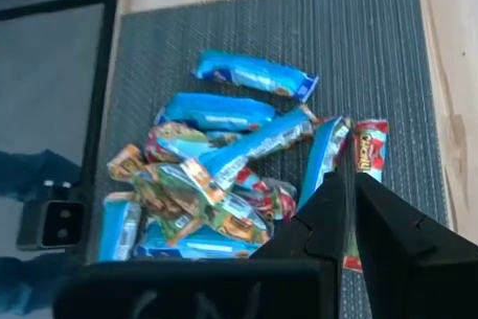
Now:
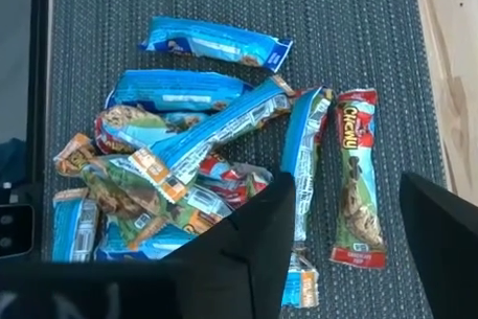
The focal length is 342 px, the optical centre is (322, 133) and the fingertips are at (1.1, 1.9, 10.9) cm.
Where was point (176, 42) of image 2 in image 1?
[220, 72]
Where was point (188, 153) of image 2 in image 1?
[229, 164]
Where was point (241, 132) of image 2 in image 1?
[272, 150]
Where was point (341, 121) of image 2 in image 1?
[357, 146]
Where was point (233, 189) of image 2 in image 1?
[261, 199]
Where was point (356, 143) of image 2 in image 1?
[369, 165]
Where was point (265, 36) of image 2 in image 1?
[295, 71]
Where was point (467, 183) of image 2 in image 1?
[464, 206]
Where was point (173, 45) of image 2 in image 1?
[217, 75]
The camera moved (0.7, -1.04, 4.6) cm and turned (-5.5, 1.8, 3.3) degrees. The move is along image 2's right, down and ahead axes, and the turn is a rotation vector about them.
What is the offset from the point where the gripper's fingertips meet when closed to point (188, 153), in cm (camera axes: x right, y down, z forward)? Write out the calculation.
In image 1: (229, 164)
Lens distortion: small
With the camera's turn undone = (229, 164) rotated by (5.5, -1.8, -3.3) degrees = (219, 137)
Disparity in x = 219 - 188 = 31 px
Pixels from centre = 219 - 322 = -103 px
Depth = (focal length * move right - pixels from centre * move ahead) / disparity = (342 * 0.7 - (-103) * 4.6) / 31 = (239.4 - (-473.8)) / 31 = 713.2 / 31 = 23.0 cm
Right of the camera = (x - centre x) * depth / focal length = (188 - 322) * 23.0 / 342 = -9.0 cm
Down from the camera = (y - centre y) * depth / focal length = (153 - 133) * 23.0 / 342 = 1.3 cm
Offset = (right, down, depth) - fingertips = (-9.0, 1.3, 23.0) - (1.1, 1.9, 10.9) = (-10.1, -0.6, 12.1) cm
Is that point where the fingertips would close? no
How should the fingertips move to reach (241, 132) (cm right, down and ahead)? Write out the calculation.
In image 1: (272, 150)
Lens distortion: small
With the camera's turn undone = (272, 150) rotated by (5.5, -1.8, -3.3) degrees = (261, 120)
Disparity in x = 261 - 241 = 20 px
Pixels from centre = 261 - 322 = -61 px
Depth = (focal length * move right - pixels from centre * move ahead) / disparity = (342 * 0.7 - (-61) * 4.6) / 20 = (239.4 - (-280.6)) / 20 = 520 / 20 = 26.0 cm
Right of the camera = (x - centre x) * depth / focal length = (241 - 322) * 26.0 / 342 = -6.2 cm
Down from the camera = (y - centre y) * depth / focal length = (132 - 133) * 26.0 / 342 = -0.1 cm
Offset = (right, down, depth) - fingertips = (-6.2, -0.1, 26.0) - (1.1, 1.9, 10.9) = (-7.3, -2.0, 15.1) cm
Is that point where the fingertips would close? no
